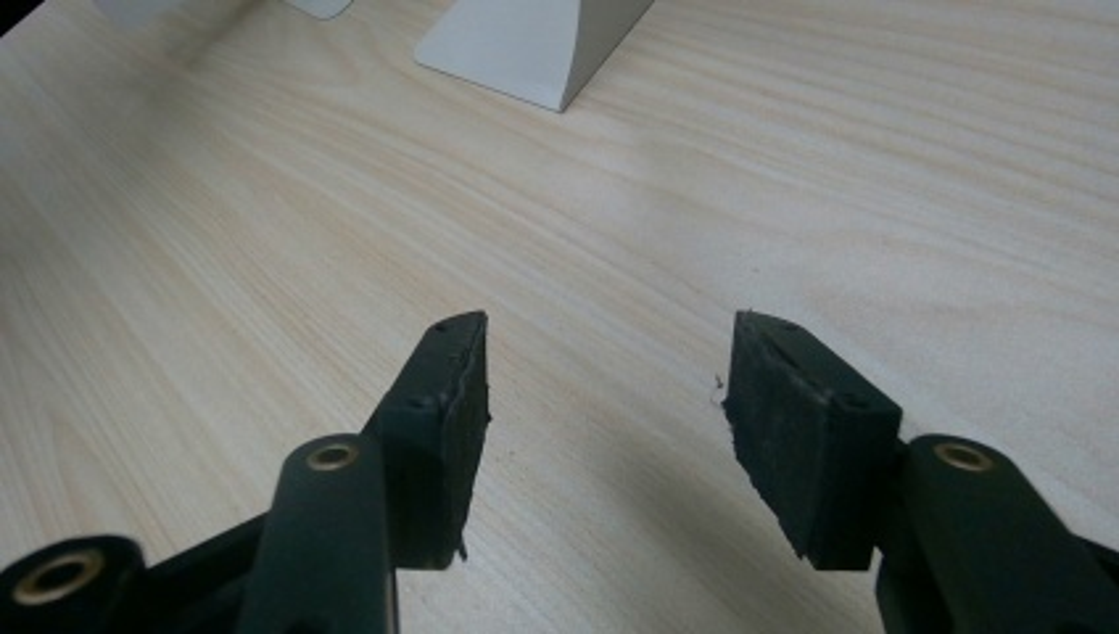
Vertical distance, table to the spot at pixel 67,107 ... 0 centimetres
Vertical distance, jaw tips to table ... 4 centimetres
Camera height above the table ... 14 centimetres
